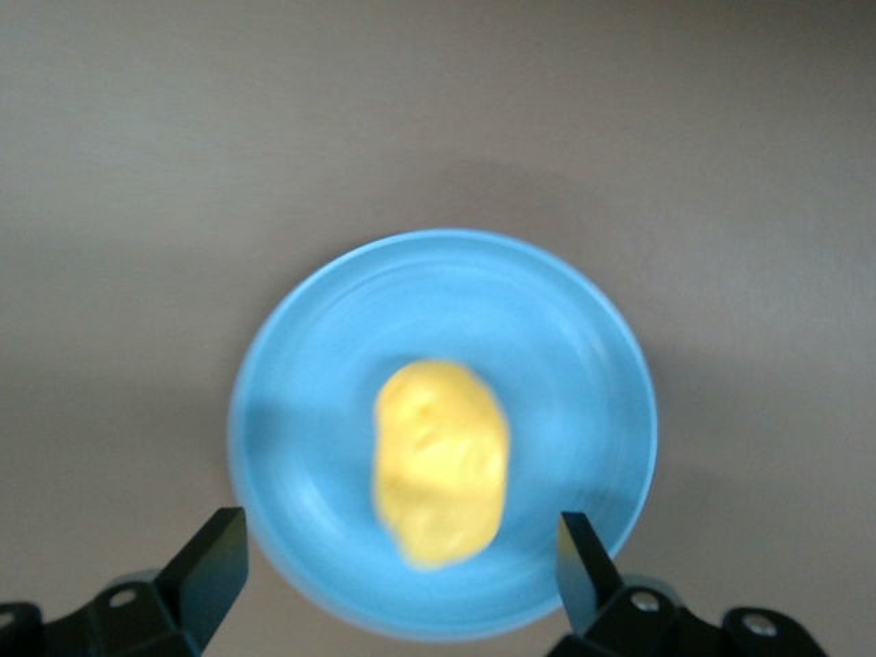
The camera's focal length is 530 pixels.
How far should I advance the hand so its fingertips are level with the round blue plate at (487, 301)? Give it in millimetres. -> About 103 mm along the axis.
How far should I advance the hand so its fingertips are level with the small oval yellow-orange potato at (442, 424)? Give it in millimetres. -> About 63 mm along the axis.
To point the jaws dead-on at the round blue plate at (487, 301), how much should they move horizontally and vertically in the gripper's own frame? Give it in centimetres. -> The gripper should go 3.4 cm right and 6.2 cm up.
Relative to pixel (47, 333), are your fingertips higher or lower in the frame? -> The fingertips are lower in the frame.
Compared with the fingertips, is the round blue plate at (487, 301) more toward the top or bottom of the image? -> The round blue plate at (487, 301) is nearer the top of the image than the fingertips.
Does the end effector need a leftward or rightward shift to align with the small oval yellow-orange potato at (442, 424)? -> Right, that's it.
